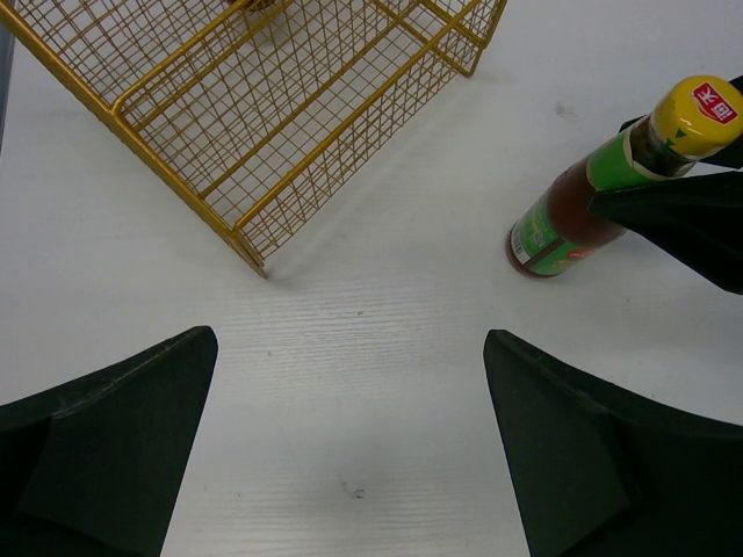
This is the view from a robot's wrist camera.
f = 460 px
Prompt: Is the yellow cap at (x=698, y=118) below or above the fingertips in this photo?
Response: above

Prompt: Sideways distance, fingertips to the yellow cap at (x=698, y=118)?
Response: right 138 millimetres

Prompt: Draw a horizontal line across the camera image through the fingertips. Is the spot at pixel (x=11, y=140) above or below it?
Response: above

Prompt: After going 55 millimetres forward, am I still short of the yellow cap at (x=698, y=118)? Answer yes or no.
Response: yes

